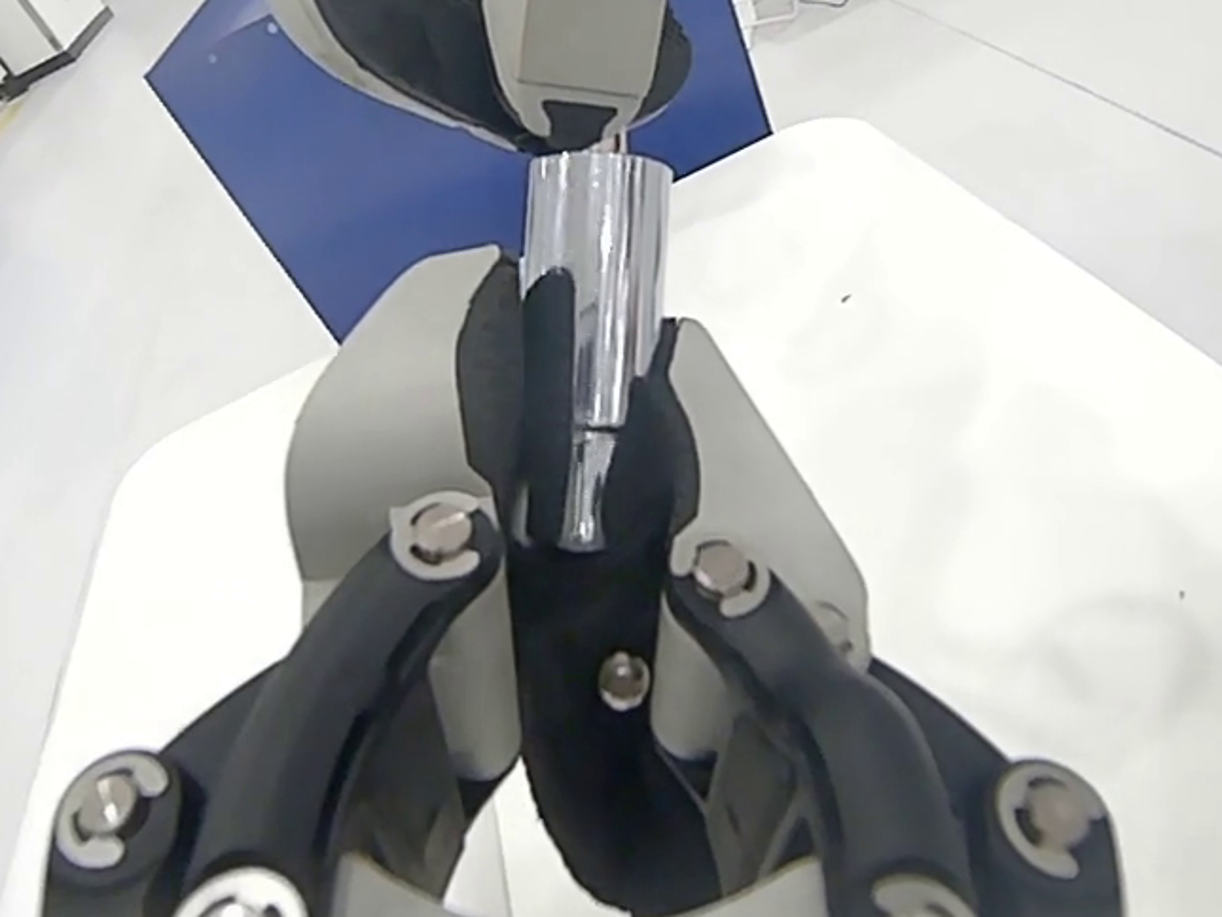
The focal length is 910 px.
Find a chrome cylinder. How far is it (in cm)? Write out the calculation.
Position in the image: (593, 218)
Edges: (574, 550), (601, 151)
Apparent span = √((601 - 574)² + (550 - 151)²) = 400 px
Real span ≈ 4.9 cm
Distance from the camera = focal length × real span / apparent span = 910 × 4.9 / 400 = 11.1 cm
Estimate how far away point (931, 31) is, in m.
1.98
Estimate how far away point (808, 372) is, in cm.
47.3
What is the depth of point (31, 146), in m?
4.45
